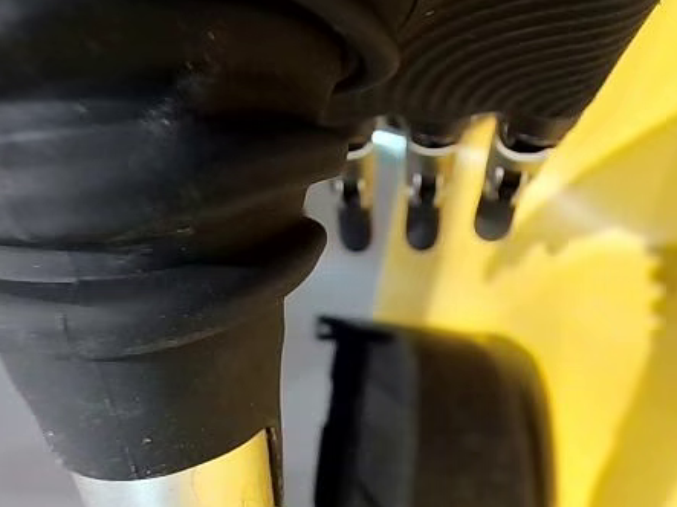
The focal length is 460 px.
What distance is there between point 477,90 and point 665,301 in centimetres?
15.7

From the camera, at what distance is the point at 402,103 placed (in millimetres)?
90

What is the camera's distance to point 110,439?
0.223ft

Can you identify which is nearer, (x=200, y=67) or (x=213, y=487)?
(x=200, y=67)

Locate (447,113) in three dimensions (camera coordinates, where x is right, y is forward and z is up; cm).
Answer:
(2.1, 9.2, 2.7)

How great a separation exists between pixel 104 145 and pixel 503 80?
6.6 centimetres

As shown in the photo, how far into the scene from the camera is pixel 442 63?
7.8 cm

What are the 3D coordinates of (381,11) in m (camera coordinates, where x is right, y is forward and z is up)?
(0.005, 0.061, 0.030)

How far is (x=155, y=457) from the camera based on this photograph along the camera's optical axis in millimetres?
71

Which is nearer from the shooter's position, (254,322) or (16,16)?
(16,16)

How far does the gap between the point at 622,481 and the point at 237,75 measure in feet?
0.725

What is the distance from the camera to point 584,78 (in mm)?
83

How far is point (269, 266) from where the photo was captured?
2.51 inches

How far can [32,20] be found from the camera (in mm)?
40

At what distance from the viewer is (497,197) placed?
6.13 inches

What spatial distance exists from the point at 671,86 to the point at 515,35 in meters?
0.168
